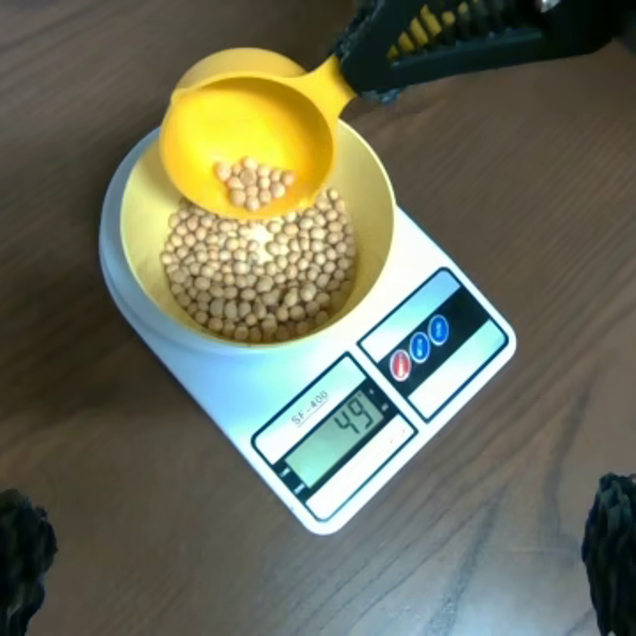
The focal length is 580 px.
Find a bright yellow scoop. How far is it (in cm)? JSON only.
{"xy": [253, 108], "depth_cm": 20.7}
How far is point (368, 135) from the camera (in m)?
0.363
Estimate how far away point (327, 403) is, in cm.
29.1
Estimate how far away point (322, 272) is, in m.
0.280
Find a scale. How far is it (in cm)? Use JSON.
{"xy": [359, 394], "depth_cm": 29.4}
